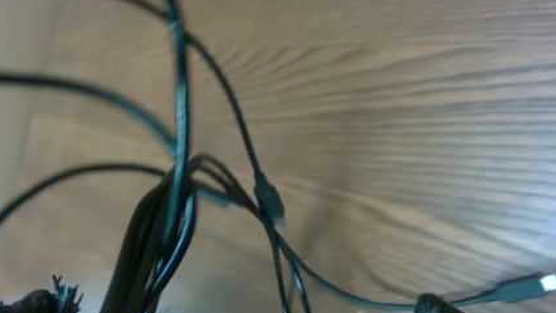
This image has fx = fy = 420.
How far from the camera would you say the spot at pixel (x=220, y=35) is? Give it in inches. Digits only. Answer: 19
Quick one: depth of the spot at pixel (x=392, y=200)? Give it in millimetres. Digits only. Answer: 319
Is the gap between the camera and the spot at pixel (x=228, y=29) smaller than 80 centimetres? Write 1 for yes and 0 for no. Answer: 1
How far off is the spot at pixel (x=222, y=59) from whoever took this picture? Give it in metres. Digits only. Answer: 0.46
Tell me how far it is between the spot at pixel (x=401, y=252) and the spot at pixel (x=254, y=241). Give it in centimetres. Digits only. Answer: 14
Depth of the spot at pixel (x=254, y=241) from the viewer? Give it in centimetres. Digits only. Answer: 39
